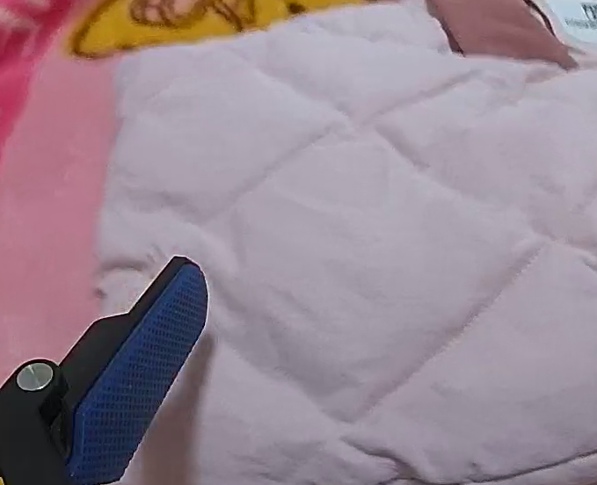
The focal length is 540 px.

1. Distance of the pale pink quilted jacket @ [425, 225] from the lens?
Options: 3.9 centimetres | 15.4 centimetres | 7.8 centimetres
15.4 centimetres
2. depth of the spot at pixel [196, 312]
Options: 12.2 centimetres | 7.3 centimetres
12.2 centimetres
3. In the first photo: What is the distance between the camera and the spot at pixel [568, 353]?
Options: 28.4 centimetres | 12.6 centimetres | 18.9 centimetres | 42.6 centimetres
12.6 centimetres
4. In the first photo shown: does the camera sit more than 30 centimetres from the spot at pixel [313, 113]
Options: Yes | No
No
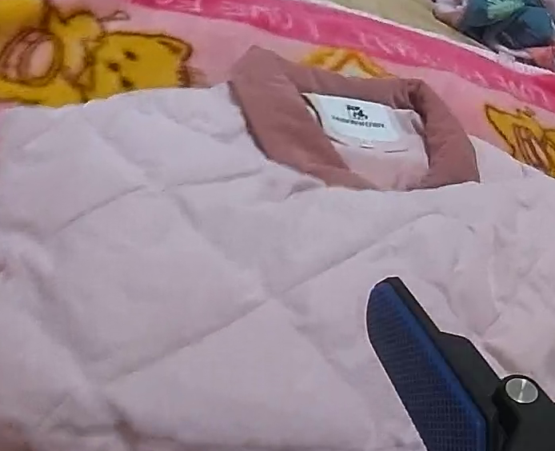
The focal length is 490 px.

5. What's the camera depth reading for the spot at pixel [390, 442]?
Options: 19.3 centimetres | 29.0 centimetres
19.3 centimetres
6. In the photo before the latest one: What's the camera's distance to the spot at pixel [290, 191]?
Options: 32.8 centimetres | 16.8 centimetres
16.8 centimetres
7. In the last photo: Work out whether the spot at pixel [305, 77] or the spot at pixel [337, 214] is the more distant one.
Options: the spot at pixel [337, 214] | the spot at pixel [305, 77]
the spot at pixel [305, 77]
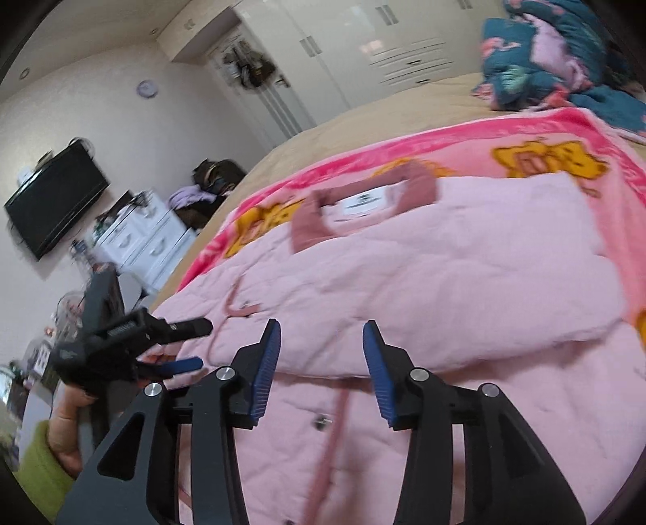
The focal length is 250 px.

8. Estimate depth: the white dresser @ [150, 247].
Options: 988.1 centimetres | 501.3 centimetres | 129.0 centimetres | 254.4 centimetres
129.0 centimetres
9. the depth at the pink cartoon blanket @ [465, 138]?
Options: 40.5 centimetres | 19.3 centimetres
40.5 centimetres
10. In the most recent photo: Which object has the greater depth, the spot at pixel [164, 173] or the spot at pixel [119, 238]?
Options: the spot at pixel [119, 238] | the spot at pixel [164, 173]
the spot at pixel [164, 173]
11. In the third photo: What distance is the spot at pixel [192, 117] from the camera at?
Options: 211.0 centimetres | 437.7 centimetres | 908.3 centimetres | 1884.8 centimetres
211.0 centimetres
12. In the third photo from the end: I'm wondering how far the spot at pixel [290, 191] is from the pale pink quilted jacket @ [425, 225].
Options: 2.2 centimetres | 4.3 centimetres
4.3 centimetres
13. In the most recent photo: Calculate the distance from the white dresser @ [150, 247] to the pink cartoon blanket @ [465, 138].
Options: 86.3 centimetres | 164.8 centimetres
164.8 centimetres
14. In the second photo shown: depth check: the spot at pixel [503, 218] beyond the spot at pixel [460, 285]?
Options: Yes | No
Yes
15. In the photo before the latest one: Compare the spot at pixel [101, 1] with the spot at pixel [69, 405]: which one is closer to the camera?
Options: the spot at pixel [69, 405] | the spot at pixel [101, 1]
the spot at pixel [69, 405]
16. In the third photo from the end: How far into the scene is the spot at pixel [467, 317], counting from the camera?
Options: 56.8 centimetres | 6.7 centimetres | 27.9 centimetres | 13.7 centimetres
13.7 centimetres
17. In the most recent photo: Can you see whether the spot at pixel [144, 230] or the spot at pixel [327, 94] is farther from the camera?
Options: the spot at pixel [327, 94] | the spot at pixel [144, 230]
the spot at pixel [327, 94]
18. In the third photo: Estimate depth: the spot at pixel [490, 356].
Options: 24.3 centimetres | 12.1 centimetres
12.1 centimetres
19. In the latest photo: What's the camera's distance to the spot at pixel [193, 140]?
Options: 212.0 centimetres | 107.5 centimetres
212.0 centimetres
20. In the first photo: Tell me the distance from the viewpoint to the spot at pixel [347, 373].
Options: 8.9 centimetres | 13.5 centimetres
13.5 centimetres
